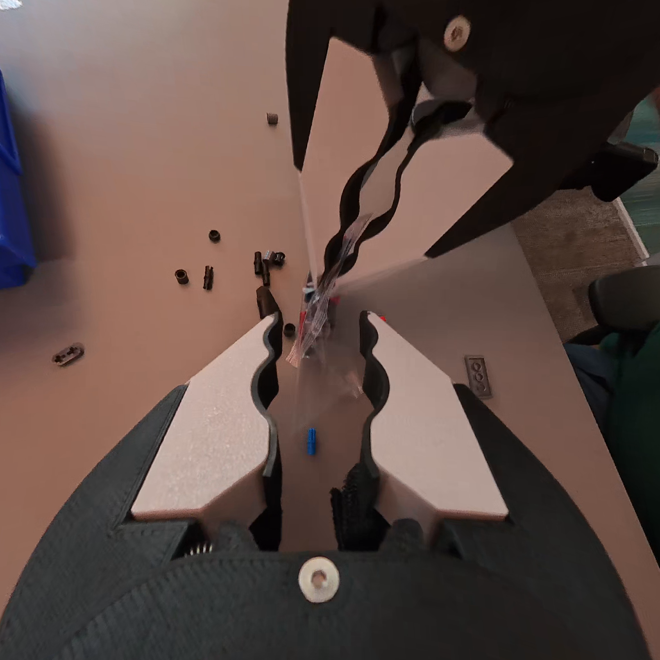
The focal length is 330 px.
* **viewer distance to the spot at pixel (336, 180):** 122 mm
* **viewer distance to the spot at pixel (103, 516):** 58 mm
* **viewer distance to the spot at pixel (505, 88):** 86 mm
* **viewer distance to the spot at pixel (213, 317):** 219 mm
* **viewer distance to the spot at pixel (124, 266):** 217 mm
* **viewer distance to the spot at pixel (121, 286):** 212 mm
